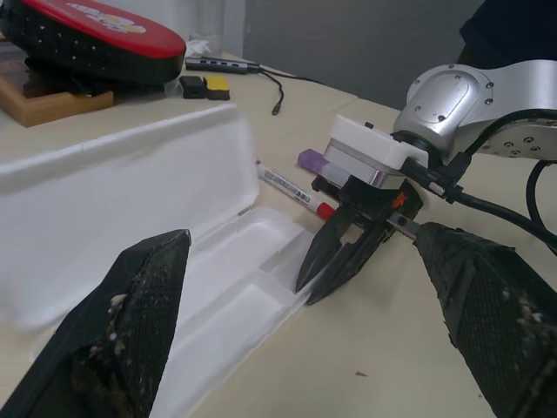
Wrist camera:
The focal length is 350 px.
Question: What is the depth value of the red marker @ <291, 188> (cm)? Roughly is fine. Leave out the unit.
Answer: 35

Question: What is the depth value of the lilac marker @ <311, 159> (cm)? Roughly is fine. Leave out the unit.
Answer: 40

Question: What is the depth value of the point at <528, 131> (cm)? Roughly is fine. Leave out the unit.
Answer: 22

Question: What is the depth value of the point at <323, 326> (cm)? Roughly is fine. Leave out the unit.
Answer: 23

